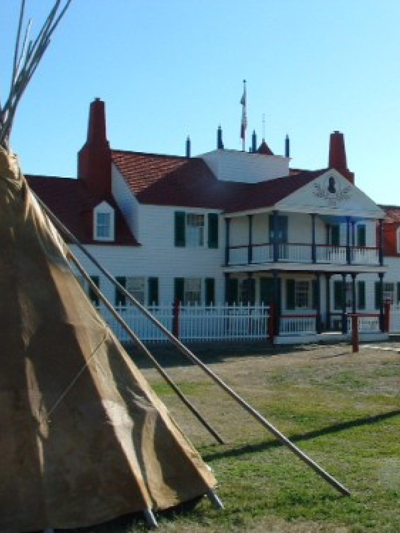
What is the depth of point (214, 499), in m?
8.312
